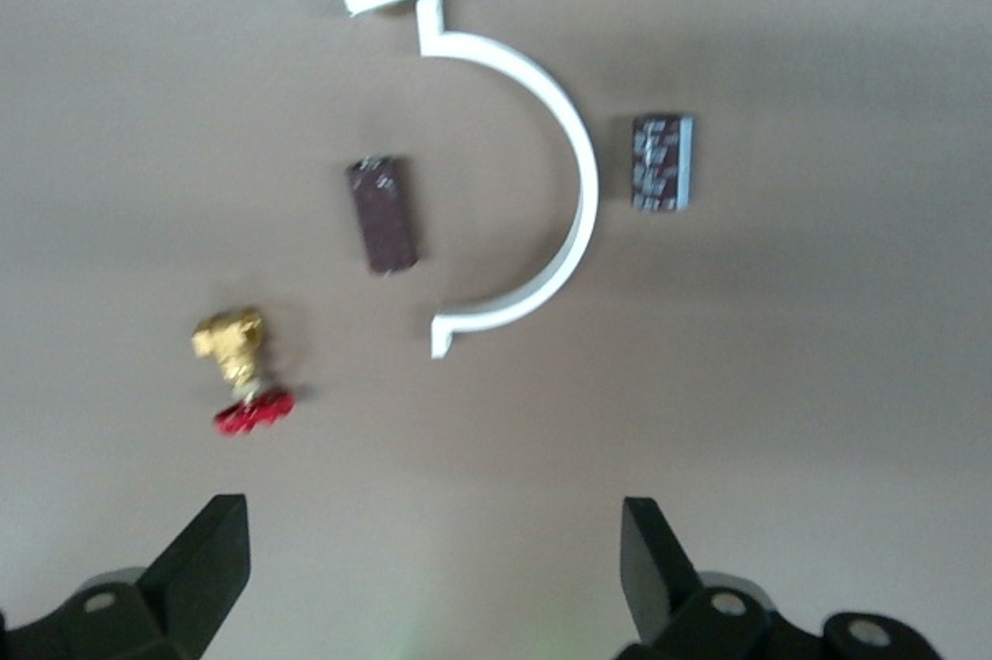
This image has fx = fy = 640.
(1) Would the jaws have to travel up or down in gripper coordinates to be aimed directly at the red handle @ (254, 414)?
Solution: down
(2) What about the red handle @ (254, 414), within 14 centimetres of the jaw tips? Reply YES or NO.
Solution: NO
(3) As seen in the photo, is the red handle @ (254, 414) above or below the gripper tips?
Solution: above
